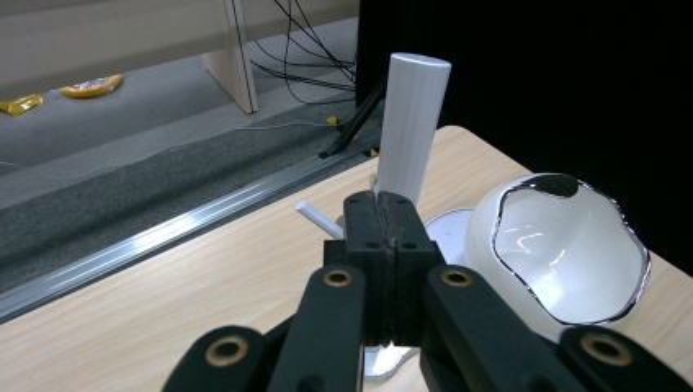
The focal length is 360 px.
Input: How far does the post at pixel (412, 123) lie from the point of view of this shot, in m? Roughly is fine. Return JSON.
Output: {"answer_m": 0.14}
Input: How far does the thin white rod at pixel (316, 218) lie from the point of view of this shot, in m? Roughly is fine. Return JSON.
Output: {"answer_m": 0.20}
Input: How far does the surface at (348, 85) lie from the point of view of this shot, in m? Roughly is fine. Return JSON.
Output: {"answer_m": 1.73}
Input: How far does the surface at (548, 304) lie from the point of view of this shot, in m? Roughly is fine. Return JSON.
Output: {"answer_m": 0.32}
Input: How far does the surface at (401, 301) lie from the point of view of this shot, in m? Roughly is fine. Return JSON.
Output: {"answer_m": 0.08}
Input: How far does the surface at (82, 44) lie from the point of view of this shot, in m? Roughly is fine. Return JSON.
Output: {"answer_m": 1.13}
